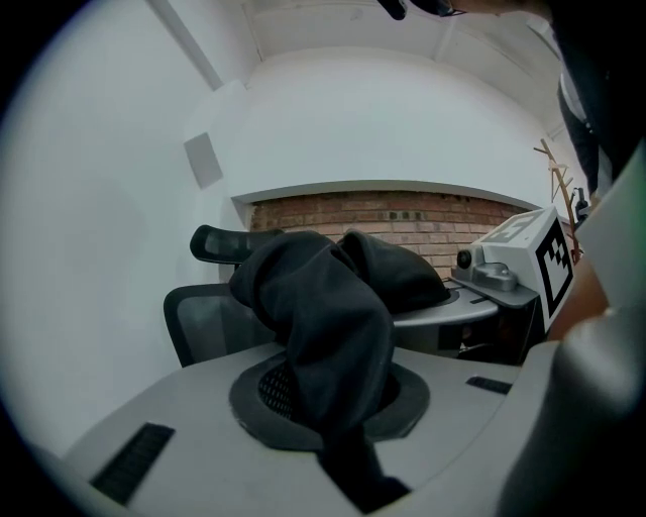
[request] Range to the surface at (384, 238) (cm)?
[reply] around 69.3 centimetres
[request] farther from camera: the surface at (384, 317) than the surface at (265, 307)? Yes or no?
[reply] no
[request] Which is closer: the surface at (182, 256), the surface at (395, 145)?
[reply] the surface at (182, 256)
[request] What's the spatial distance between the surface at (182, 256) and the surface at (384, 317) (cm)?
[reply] around 73.2 centimetres
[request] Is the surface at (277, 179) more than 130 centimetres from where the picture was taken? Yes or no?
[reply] no
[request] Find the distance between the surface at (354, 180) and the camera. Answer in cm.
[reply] around 56.8 centimetres
